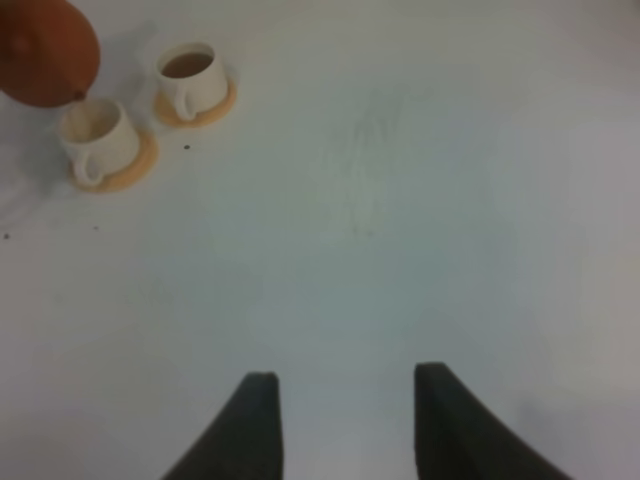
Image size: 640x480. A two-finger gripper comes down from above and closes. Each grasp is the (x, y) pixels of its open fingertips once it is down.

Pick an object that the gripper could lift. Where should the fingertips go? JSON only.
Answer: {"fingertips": [[151, 100], [238, 75]]}

